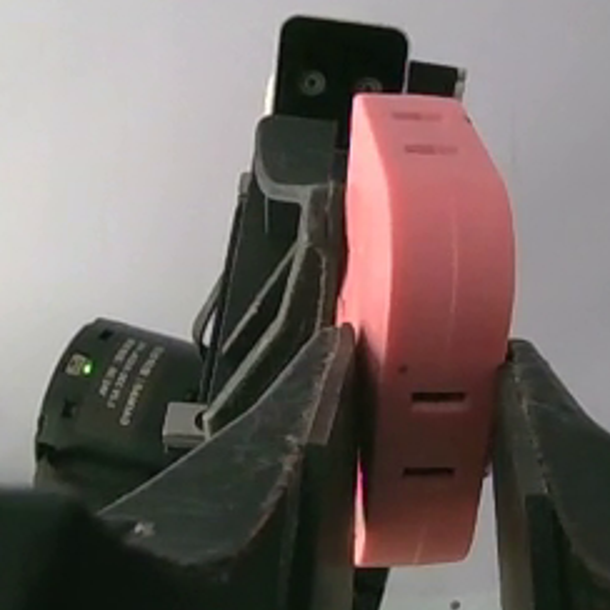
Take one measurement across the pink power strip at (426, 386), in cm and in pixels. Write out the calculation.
Actual span ≈ 6.9 cm
Edge pixels: (426, 98), (426, 563)
Span in pixels = 563 - 98 = 465 px
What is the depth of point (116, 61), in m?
0.720
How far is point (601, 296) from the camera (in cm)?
74.0
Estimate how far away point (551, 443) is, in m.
0.099
